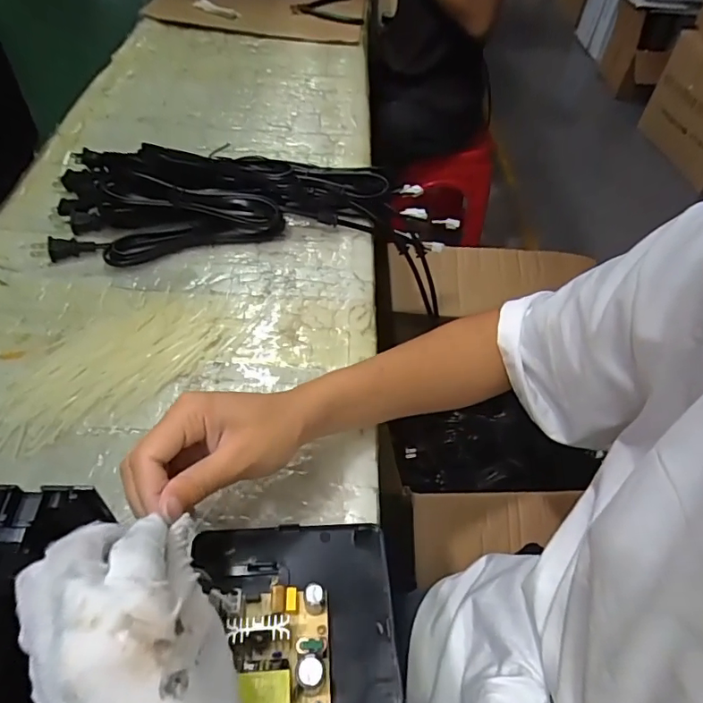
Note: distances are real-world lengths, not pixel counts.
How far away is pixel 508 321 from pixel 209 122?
1.789ft

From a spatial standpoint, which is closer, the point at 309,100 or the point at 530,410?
the point at 530,410

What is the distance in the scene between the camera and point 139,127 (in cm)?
71.1

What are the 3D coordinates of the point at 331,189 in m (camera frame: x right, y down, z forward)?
(-0.024, -0.190, 0.599)

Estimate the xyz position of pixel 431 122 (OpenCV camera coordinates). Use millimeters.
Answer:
(187, -533, 1196)

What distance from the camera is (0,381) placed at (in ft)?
1.385

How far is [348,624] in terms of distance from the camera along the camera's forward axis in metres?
0.316

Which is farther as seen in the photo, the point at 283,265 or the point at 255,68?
the point at 255,68

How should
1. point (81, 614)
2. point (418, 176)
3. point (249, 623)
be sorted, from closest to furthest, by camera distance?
point (81, 614), point (249, 623), point (418, 176)

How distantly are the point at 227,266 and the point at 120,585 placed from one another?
0.382 metres

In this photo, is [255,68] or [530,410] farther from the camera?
[255,68]

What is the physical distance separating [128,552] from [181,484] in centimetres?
6.3

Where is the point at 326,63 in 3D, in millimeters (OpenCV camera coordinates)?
(-43, -507, 902)

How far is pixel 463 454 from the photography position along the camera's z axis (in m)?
0.828

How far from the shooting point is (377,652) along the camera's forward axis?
1.005 feet

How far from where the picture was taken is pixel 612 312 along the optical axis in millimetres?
327

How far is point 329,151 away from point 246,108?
0.533 ft

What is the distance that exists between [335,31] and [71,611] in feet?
3.458

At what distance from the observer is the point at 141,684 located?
185mm

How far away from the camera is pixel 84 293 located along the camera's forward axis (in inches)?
19.52

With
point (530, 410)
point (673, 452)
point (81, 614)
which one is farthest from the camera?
point (530, 410)

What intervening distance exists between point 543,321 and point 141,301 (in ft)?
1.204

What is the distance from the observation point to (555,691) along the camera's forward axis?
1.083ft
